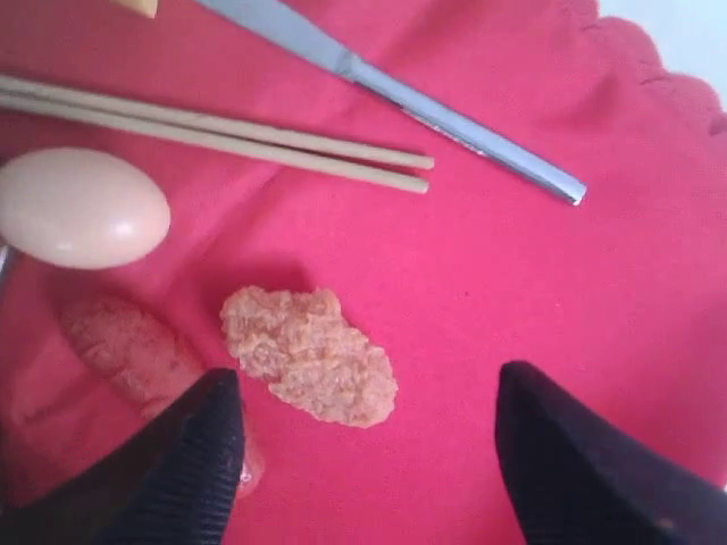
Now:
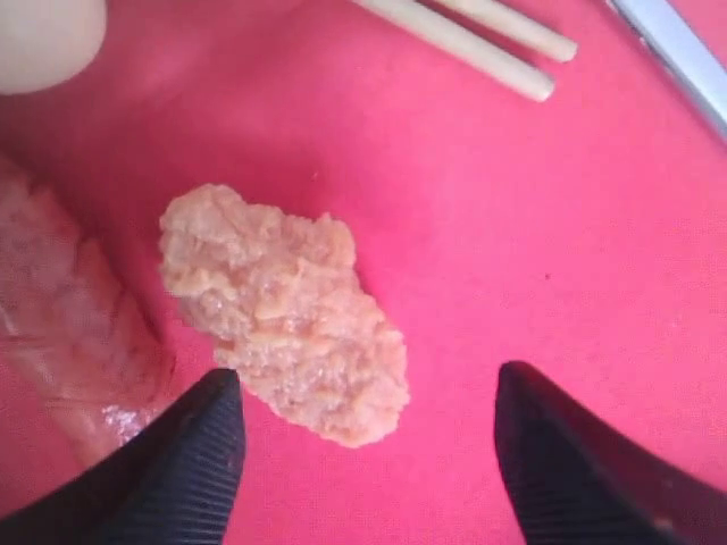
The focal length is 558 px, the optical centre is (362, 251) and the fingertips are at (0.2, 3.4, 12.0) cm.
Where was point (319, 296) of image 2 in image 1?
[324, 332]
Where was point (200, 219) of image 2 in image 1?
[244, 307]
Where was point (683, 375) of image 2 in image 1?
[575, 335]
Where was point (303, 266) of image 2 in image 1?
[311, 317]
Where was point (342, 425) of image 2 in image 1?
[359, 412]
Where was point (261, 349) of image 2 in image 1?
[297, 372]
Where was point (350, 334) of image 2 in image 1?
[349, 352]
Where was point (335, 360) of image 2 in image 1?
[344, 369]
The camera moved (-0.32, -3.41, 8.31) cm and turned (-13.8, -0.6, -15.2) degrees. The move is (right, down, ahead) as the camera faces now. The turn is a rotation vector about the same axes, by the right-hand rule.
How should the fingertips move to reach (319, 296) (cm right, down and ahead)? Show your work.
In image 1: (324, 332)
Lens distortion: small
Corrected for the turn = (324, 332) rotated by (13.8, 0.6, 15.2) degrees = (328, 186)
Parallax in y = 186 − 296 = -110 px
Pixels from centre = 186 − 251 = -65 px
Depth = (focal length × move down − pixels from centre × move ahead) / parallax = (558 × (-3.41) − (-65) × 8.31) / (-110) = (-1902.78 − (-540.15)) / (-110) = -1362.63 / (-110) = 12.4 cm
Right of the camera = (x − centre x) × depth / focal length = (319 − 362) × 12.4 / 558 = -1.0 cm
Down from the camera = (y − centre y) × depth / focal length = (296 − 251) × 12.4 / 558 = 1.0 cm
Offset = (right, down, depth) − fingertips = (-1.0, 1.0, 12.4) − (0.2, 3.4, 12.0) = (-1.2, -2.4, 0.4) cm
Between the fingers? no
